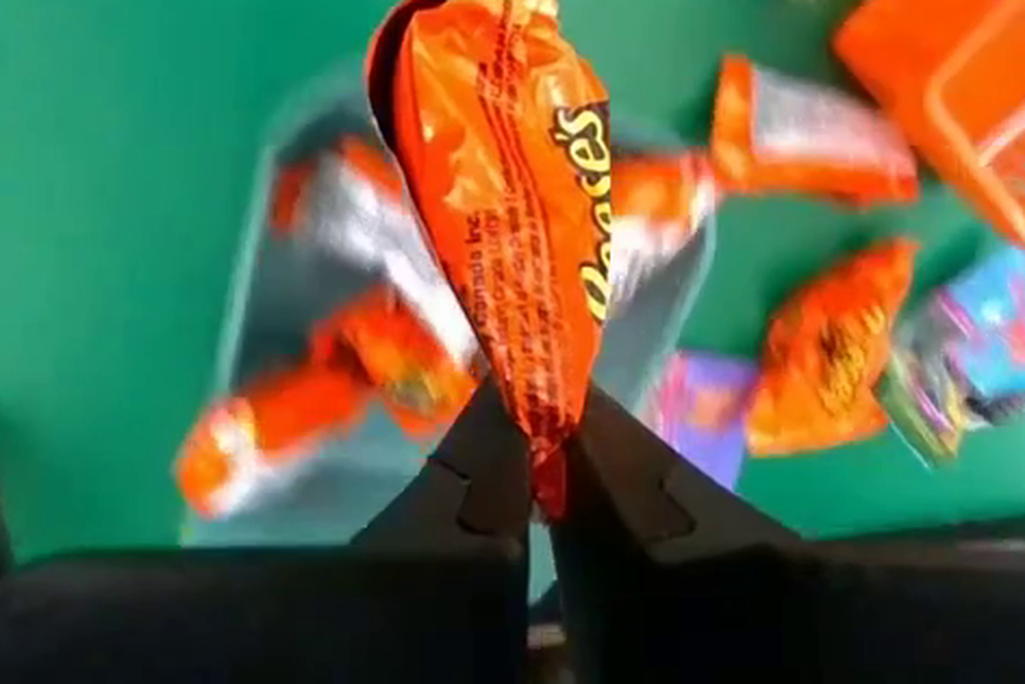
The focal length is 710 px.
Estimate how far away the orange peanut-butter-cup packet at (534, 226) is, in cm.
8.1
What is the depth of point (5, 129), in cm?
17.7
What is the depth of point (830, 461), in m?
0.304
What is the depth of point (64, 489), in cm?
23.1
